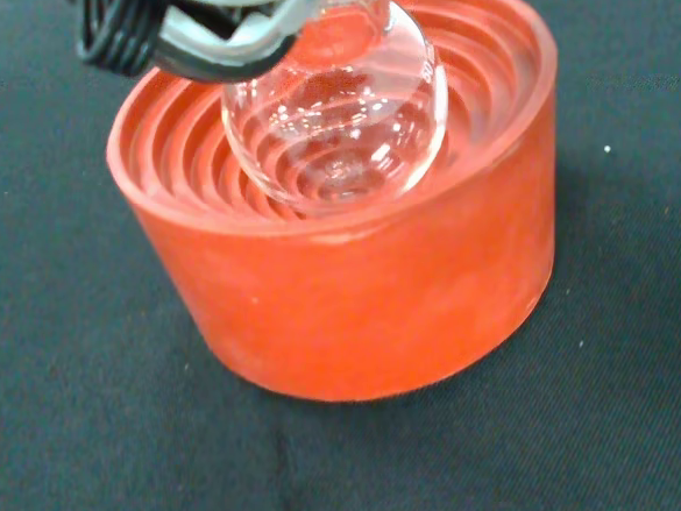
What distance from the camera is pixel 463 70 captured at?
6.45 inches

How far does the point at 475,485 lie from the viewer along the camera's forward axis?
0.138 m

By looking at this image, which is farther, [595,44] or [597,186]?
[595,44]

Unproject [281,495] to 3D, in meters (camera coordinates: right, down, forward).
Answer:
(-0.012, 0.049, 0.144)

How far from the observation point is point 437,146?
144 mm

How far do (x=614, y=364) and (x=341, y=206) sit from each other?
0.219ft

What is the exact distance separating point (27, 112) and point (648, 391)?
22.5 centimetres

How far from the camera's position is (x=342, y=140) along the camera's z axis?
14.2 centimetres

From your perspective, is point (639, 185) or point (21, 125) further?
point (21, 125)

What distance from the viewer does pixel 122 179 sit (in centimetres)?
13.8

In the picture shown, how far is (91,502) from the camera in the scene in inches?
5.97

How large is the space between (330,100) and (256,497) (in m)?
0.081

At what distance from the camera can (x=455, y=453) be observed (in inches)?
5.64

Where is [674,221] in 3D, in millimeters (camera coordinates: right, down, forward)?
(80, -8, 172)

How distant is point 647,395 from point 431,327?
0.047m

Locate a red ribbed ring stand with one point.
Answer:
[355, 296]

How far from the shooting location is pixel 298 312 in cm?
13.2

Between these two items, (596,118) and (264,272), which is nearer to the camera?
(264,272)

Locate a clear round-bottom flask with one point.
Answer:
(343, 109)
